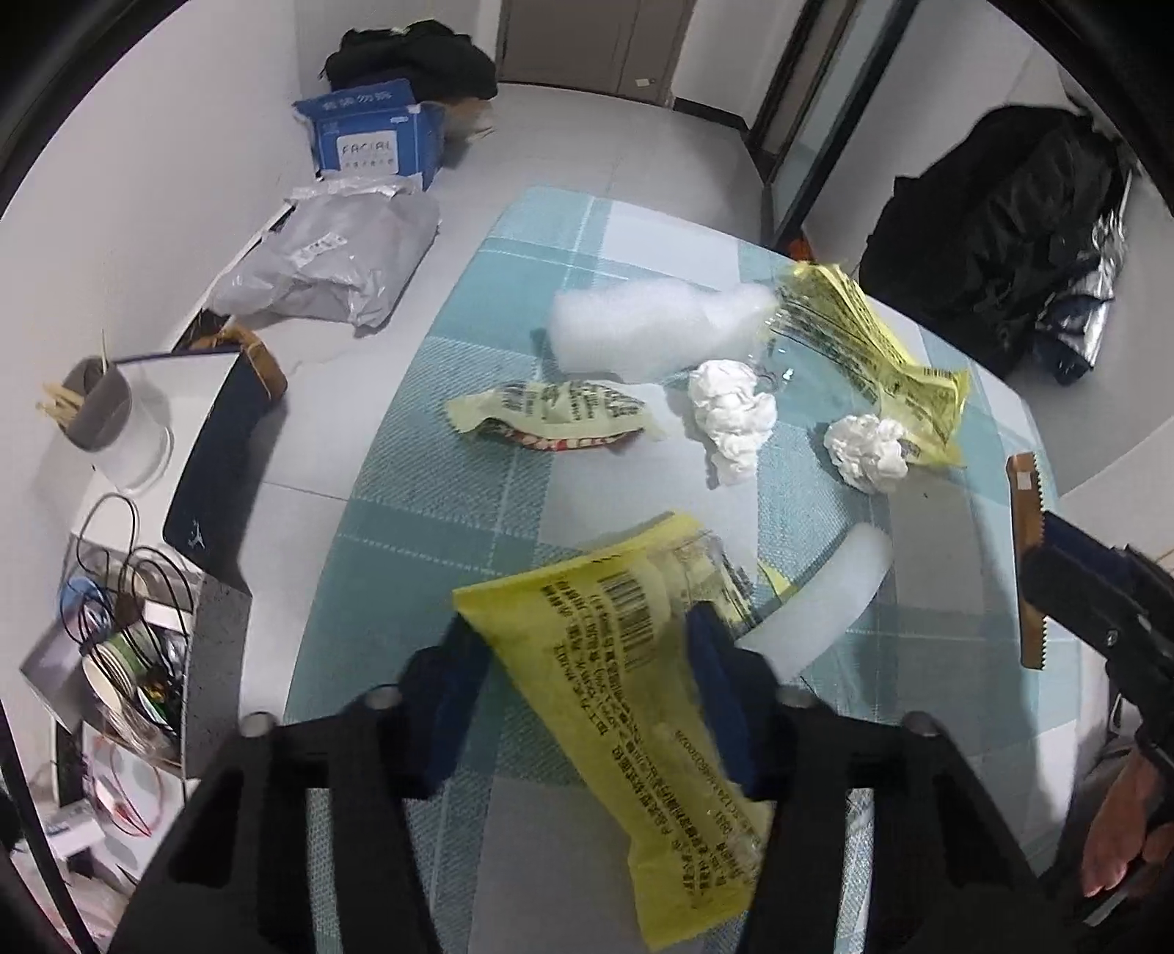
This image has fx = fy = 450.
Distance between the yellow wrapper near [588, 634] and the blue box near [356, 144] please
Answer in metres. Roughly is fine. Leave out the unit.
1.19
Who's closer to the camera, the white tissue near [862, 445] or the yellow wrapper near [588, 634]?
yellow wrapper
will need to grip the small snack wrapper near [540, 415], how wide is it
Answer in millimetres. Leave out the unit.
22
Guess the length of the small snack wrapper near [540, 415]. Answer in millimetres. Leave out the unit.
67
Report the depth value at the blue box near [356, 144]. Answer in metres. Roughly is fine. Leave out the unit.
0.71
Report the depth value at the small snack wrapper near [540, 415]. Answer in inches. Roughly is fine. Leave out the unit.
6
